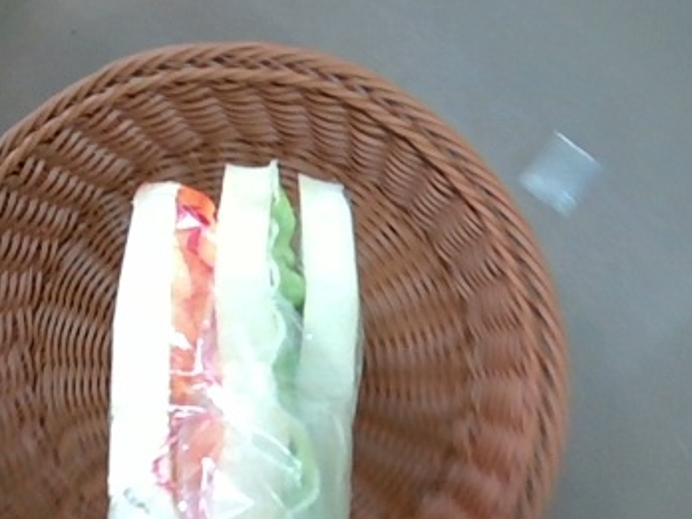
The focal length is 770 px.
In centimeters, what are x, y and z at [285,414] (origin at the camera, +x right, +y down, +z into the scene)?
(-1.1, 2.7, 13.2)

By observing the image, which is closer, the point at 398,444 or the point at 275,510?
the point at 275,510

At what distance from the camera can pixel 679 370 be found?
1.235 feet

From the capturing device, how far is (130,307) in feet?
0.461

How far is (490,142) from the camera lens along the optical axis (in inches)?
15.00

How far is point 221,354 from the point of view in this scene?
0.135 m

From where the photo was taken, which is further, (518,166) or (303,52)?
(518,166)

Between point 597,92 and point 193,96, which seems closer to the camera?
point 193,96

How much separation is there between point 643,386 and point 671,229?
7.6 centimetres

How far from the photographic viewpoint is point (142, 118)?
1.156 ft

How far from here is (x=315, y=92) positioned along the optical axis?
1.094 feet

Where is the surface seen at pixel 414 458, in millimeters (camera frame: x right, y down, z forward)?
(33, 96, 371)

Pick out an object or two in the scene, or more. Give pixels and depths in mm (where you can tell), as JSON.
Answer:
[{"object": "reddish-brown wicker basket", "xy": [28, 251], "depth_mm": 372}, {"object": "clear-wrapped sandwich", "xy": [231, 454]}]

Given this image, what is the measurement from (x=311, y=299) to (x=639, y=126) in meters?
0.279

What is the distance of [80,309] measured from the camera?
38.3 centimetres

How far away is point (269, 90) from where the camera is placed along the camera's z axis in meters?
0.337

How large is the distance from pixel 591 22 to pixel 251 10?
16.3 centimetres

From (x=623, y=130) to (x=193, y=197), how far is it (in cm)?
27.3
